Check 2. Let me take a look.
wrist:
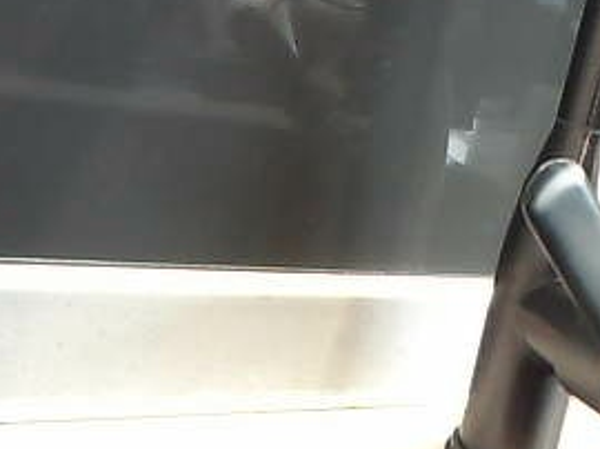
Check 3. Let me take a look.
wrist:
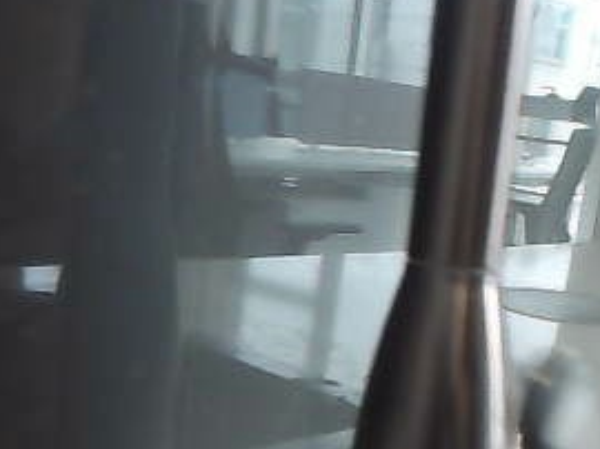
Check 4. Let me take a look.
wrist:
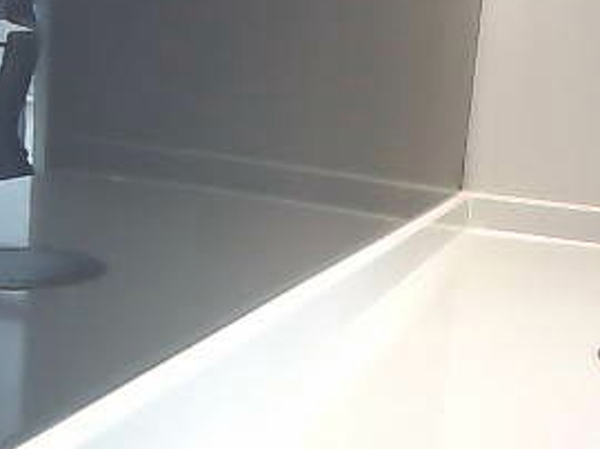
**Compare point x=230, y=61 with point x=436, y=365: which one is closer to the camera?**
point x=230, y=61

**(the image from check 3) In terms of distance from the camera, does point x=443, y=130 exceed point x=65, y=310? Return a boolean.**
false

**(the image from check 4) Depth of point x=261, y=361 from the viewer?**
64.1 centimetres

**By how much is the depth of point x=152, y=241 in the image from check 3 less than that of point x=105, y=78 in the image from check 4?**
19.6 centimetres

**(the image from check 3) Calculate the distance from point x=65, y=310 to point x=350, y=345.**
10.8 centimetres

